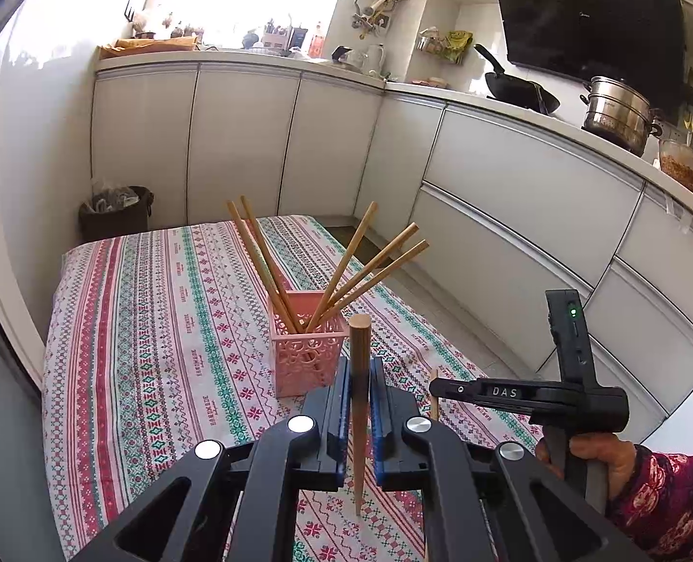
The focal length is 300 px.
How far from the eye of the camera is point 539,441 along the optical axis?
177 millimetres

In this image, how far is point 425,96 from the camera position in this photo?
965 millimetres

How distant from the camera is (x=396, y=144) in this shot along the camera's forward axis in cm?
114.7

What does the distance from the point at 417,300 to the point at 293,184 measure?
70.8 centimetres

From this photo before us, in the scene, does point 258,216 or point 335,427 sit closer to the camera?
point 335,427

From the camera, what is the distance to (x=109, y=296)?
36.4 centimetres

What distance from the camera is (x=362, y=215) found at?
1431 millimetres

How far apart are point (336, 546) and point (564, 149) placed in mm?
932

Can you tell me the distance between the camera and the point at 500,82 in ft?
2.72

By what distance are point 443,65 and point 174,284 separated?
180.0cm

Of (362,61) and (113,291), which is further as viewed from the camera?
(362,61)

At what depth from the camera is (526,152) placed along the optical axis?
2.275 feet

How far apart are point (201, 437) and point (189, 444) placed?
0.02 m

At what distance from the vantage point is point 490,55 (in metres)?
0.70

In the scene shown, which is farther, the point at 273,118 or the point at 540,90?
the point at 273,118

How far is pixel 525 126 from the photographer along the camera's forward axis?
0.67m

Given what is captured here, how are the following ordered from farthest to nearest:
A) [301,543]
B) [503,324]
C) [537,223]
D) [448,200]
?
[448,200]
[503,324]
[537,223]
[301,543]

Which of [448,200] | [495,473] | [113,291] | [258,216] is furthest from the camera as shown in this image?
[258,216]

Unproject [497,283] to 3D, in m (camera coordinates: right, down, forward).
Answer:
(0.472, 0.006, 0.860)

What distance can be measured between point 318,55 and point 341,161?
76.4cm

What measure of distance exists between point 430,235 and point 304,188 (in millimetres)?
581

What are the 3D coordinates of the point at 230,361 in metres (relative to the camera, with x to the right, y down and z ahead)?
(-0.146, 0.099, 0.347)

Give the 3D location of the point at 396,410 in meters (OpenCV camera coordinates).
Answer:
(0.015, 0.041, 0.087)
